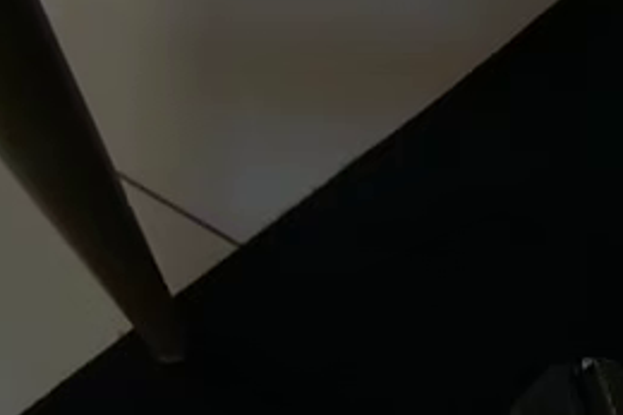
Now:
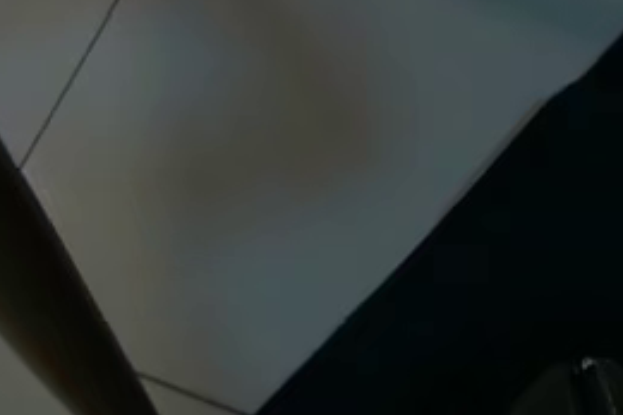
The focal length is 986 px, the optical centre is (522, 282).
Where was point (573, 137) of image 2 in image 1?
out of view
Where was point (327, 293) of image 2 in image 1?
[336, 130]
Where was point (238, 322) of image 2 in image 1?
[239, 144]
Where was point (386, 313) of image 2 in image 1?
[396, 162]
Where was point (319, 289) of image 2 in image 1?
[329, 123]
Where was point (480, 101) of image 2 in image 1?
out of view
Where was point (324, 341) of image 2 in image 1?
[327, 181]
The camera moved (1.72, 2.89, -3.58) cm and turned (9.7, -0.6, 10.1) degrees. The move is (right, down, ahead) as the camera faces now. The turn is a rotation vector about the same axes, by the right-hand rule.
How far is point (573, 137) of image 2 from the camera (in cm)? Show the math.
In image 1: out of view, so can't triangulate
Depth by eye ≈ 84.9 cm
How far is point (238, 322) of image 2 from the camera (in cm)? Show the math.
In image 1: (239, 144)
Lens distortion: small
Corrected for the turn = (239, 144) rotated by (-9.7, 0.6, -10.1) degrees = (246, 361)
Shift in y = 361 - 322 = 39 px
Pixels from centre = 361 - 282 = 79 px
Depth = (focal length · move down - pixels from centre · move ahead) / shift = (986 · 2.89 - 79 · (-3.58)) / 39 = (2849.54 - (-282.82)) / 39 = 3132.36 / 39 = 80.3 cm
